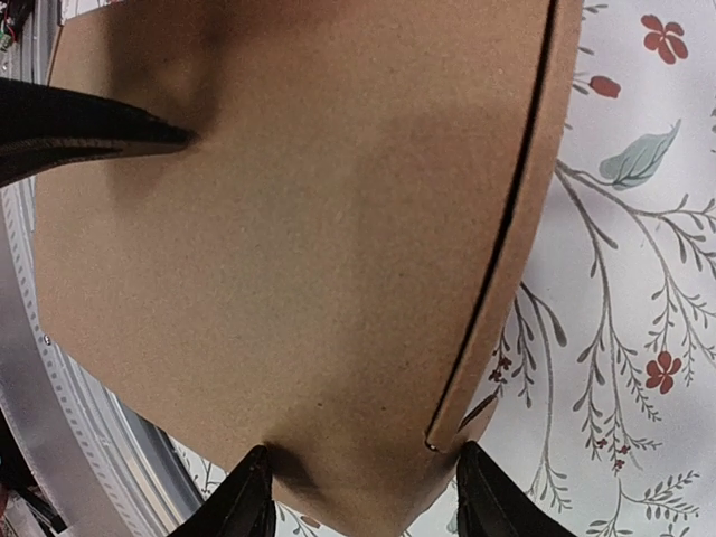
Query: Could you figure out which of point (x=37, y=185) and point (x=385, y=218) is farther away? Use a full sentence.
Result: Ranking point (x=37, y=185) and point (x=385, y=218) by depth, the farther comes out as point (x=37, y=185).
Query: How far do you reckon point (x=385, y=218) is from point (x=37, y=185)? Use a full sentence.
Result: The distance separating point (x=385, y=218) and point (x=37, y=185) is roughly 5.9 in.
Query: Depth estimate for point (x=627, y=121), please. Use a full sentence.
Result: As far as I can tell, point (x=627, y=121) is 3.4 in from the camera.
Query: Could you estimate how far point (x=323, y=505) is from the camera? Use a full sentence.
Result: Seen from the camera, point (x=323, y=505) lies at a depth of 3.5 in.
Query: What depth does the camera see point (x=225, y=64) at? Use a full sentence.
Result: The distance between the camera and point (x=225, y=64) comes out to 2.9 in.
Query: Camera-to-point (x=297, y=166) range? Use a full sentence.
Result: Point (x=297, y=166) sits 2.8 in from the camera.
